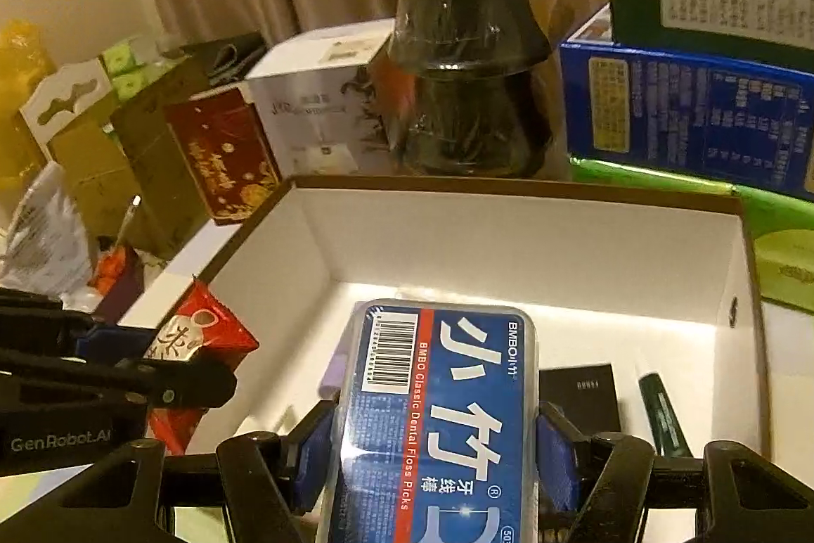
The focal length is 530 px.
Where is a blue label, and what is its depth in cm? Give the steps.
Position in the image: (433, 439)
Edge pixels: (345, 428), (524, 436)
Size in pixels = sqrt((524 - 345)**2 + (436 - 428)**2) = 179 px
Real size ~ 4.3 cm
Distance = focal length * real size / size in pixels = 530 * 4.3 / 179 = 12.7 cm
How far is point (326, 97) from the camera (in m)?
0.43
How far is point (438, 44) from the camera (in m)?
0.34
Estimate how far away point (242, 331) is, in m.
0.21
